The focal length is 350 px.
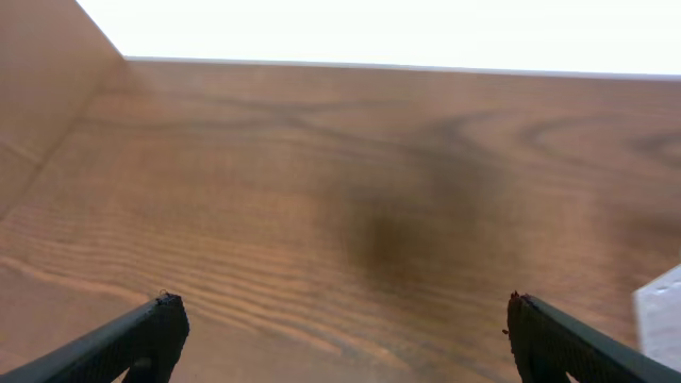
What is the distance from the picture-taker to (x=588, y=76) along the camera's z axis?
1.334 ft

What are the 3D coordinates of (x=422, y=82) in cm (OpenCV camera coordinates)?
(10.2, -14.1, 44.4)

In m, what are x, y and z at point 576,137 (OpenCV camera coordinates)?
(0.253, -0.059, 0.372)

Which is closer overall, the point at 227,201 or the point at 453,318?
the point at 453,318

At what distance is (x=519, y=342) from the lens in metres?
0.09

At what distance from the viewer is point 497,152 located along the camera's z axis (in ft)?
1.24

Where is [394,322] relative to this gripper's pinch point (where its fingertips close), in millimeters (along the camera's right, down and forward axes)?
(46, 82, 210)

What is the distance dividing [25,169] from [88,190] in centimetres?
10.1

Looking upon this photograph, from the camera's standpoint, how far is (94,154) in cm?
46.3

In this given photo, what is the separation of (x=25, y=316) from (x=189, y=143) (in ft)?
0.83

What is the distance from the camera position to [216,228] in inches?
14.92

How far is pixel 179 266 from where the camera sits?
0.36 metres

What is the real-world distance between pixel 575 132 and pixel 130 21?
0.59 m

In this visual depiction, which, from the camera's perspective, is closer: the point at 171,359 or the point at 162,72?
the point at 171,359

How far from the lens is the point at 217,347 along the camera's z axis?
315 millimetres

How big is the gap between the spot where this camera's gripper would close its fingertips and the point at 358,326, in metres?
0.23

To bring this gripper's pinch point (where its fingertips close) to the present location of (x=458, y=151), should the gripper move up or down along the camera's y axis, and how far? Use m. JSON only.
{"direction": "up", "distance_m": 0.079}

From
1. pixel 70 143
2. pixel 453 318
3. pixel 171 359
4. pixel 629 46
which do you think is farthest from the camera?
pixel 70 143

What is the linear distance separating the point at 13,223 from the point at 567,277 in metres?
0.62

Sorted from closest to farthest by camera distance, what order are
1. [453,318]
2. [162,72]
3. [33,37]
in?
[453,318] < [33,37] < [162,72]

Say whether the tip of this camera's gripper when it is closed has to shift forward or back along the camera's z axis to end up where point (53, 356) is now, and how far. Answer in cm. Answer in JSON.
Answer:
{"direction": "back", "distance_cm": 3.5}

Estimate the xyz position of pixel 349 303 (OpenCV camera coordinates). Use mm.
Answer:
(6, 103, 319)

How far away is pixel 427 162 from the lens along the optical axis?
38.4 centimetres

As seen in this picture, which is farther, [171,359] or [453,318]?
[453,318]

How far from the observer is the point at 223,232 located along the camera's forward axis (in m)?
0.38

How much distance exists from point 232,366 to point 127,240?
0.639 feet

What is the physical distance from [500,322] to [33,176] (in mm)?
590
